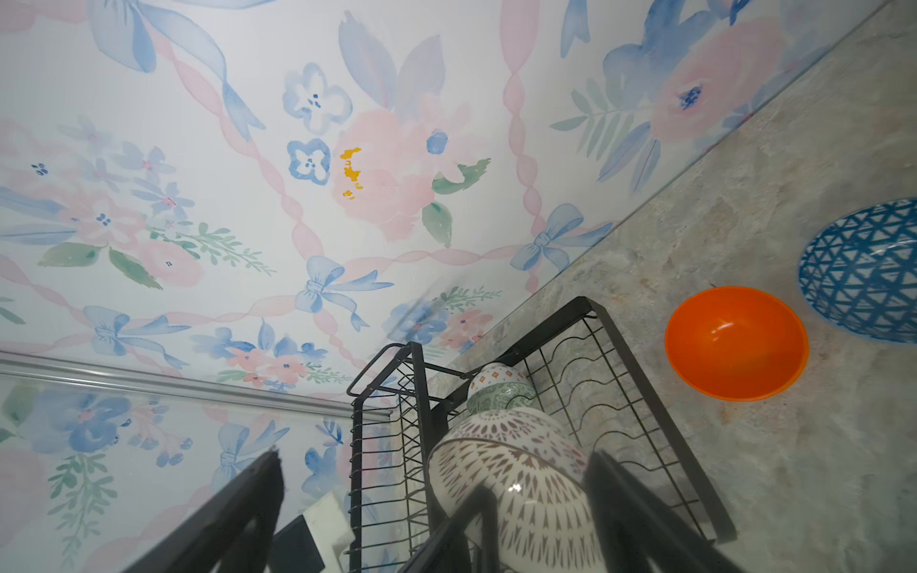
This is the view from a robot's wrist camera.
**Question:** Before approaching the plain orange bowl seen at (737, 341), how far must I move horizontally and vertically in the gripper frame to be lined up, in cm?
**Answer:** 33.5 to the right, 11.9 down

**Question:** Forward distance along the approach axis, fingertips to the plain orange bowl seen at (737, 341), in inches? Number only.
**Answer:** 8.8

